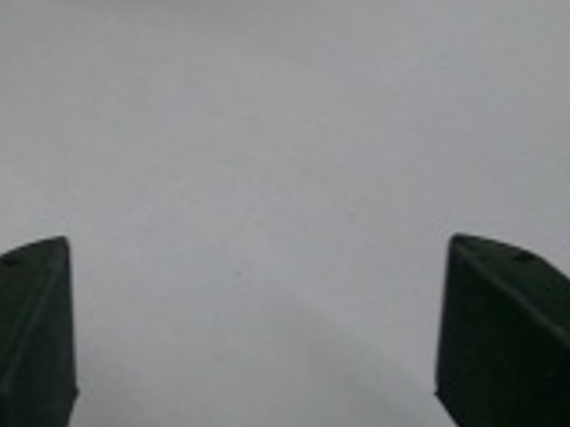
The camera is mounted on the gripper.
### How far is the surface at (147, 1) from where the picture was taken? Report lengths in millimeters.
222 millimetres

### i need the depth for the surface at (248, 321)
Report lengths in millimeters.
154 millimetres

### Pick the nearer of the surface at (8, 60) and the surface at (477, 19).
the surface at (8, 60)

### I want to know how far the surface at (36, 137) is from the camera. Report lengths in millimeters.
175 millimetres

